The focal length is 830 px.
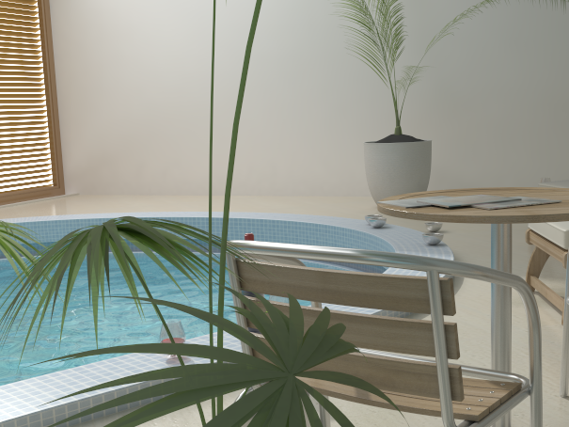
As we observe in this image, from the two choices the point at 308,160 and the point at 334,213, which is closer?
the point at 334,213

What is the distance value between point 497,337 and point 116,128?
28.8ft

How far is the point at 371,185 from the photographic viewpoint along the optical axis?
8.11 metres

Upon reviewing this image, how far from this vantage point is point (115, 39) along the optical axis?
1043cm

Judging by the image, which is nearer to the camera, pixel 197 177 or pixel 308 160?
pixel 308 160

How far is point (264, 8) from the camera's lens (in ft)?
31.3

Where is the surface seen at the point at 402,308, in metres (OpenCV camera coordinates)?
(0.23, 0.18, 1.62)

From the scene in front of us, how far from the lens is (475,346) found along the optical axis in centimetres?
343

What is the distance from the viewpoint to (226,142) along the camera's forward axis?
9979 millimetres

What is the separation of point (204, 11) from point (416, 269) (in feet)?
28.8

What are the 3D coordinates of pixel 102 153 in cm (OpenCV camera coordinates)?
(-233, -77, 1073)

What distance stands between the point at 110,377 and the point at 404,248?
2826 millimetres

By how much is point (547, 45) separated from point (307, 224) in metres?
3.34

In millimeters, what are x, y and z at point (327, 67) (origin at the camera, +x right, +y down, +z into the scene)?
(479, -1619, 9332)

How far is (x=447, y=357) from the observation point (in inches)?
62.4

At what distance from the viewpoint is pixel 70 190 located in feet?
36.2

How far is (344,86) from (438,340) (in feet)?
25.9

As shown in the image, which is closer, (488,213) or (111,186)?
(488,213)

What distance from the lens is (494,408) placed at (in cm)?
175

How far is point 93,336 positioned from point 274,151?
521 cm

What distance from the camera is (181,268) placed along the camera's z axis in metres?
1.54

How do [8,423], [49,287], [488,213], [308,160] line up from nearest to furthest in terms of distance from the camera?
[49,287] → [488,213] → [8,423] → [308,160]

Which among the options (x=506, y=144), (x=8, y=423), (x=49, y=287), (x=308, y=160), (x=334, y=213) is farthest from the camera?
(x=308, y=160)
